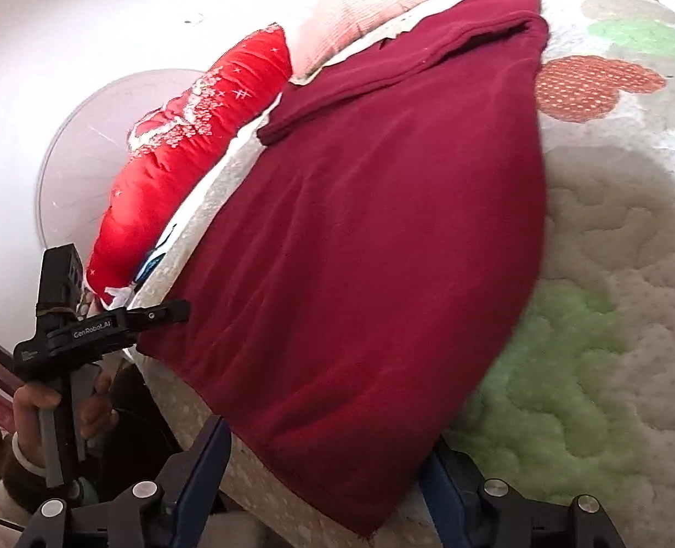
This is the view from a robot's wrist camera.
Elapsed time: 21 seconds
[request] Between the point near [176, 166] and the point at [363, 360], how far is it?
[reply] Roughly 27.2 inches.
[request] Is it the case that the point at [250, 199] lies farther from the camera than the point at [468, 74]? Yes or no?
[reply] yes
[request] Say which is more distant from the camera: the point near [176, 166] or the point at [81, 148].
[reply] It would be the point at [81, 148].
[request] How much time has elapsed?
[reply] 21 seconds
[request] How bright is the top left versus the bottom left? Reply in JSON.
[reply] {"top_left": "bright", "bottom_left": "dark"}
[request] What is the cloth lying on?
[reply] It is lying on a bed with a quilted, patterned cover.
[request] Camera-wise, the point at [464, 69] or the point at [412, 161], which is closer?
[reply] Going with the point at [412, 161].
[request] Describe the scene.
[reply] A dark red cloth is spread over a bed with a quilted cover, with a bright red embroidered pillow or cushion beside it. On the left, a hand holds a black gripper device, and another gripper's dark jaws show at the bottom edge.
